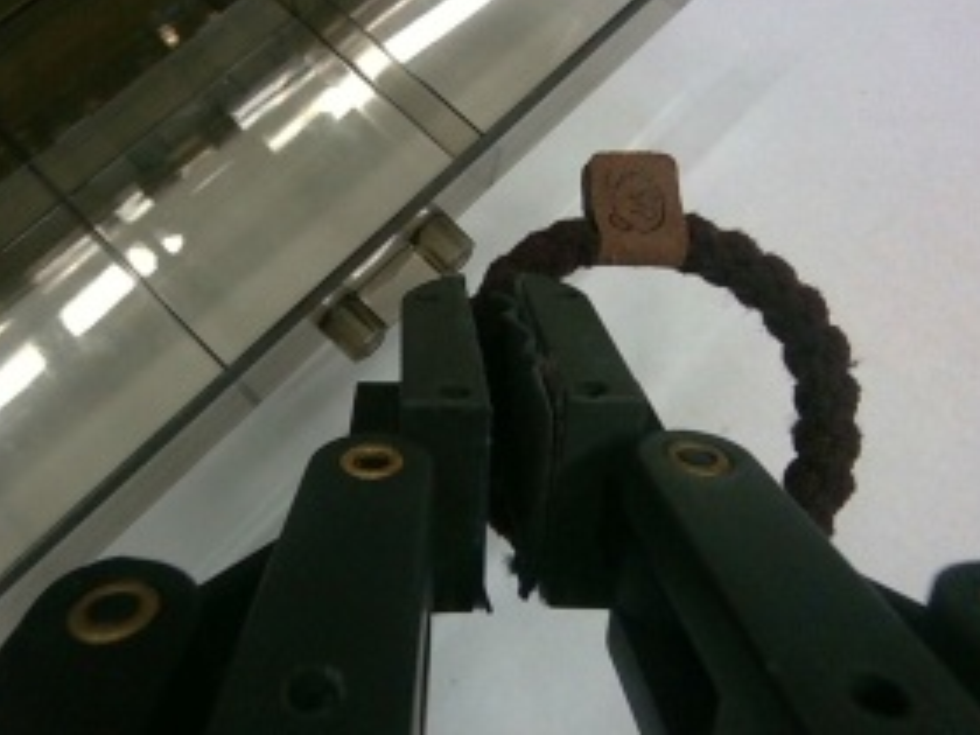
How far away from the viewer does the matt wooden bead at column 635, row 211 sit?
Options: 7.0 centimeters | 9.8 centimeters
9.8 centimeters
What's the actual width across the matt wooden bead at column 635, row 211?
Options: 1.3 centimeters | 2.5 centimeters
1.3 centimeters
